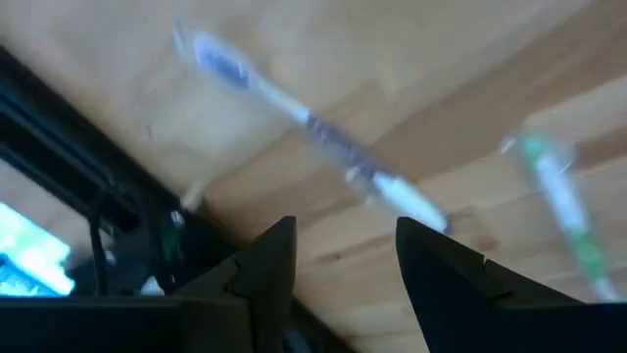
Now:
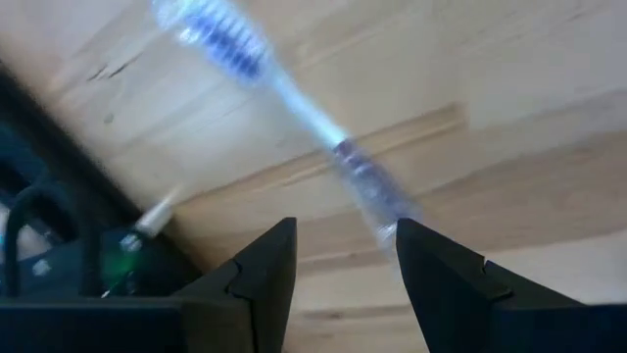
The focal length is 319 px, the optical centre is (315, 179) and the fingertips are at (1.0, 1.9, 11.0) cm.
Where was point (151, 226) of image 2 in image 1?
[190, 208]
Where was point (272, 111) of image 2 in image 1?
[259, 106]
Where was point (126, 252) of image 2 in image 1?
[175, 229]
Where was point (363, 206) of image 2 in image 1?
[334, 161]
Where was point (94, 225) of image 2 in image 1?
[150, 213]
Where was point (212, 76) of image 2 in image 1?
[216, 90]
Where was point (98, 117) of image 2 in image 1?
[142, 131]
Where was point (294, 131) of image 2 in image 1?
[276, 117]
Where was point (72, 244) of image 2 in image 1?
[137, 232]
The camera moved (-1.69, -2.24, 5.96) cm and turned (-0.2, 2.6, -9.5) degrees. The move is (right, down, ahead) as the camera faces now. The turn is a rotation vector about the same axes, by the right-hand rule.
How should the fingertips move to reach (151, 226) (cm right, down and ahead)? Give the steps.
Match in image 1: (190, 208)
Lens distortion: small
Corrected for the turn = (190, 208) rotated by (0.2, -2.6, 9.5) degrees = (170, 185)
Shift in y = 185 - 226 = -41 px
Pixels from centre = 185 - 179 = 6 px
Depth = (focal length * move down - pixels from centre * move ahead) / shift = (319 * (-2.24) - 6 * 5.96) / (-41) = (-714.56 - 35.76) / (-41) = -750.32 / (-41) = 18.3 cm
Right of the camera = (x - centre x) * depth / focal length = (151 - 315) * 18.3 / 319 = -9.4 cm
Down from the camera = (y - centre y) * depth / focal length = (226 - 179) * 18.3 / 319 = 2.7 cm
From the fingertips = (right, down, depth) - fingertips = (-9.4, 2.7, 18.3) - (1.0, 1.9, 11.0) = (-10.4, 0.8, 7.3) cm
Is that point where the fingertips would close? no
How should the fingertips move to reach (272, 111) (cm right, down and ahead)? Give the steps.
Match in image 1: (259, 106)
Lens distortion: small
Corrected for the turn = (259, 106) rotated by (0.2, -2.6, 9.5) degrees = (257, 95)
Shift in y = 95 - 111 = -16 px
Pixels from centre = 95 - 179 = -84 px
Depth = (focal length * move down - pixels from centre * move ahead) / shift = (319 * (-2.24) - (-84) * 5.96) / (-16) = (-714.56 - (-500.64)) / (-16) = -213.92 / (-16) = 13.4 cm
Right of the camera = (x - centre x) * depth / focal length = (272 - 315) * 13.4 / 319 = -1.8 cm
Down from the camera = (y - centre y) * depth / focal length = (111 - 179) * 13.4 / 319 = -2.9 cm
From the fingertips = (right, down, depth) - fingertips = (-1.8, -2.9, 13.4) - (1.0, 1.9, 11.0) = (-2.8, -4.8, 2.4) cm
Is that point where the fingertips would close? no
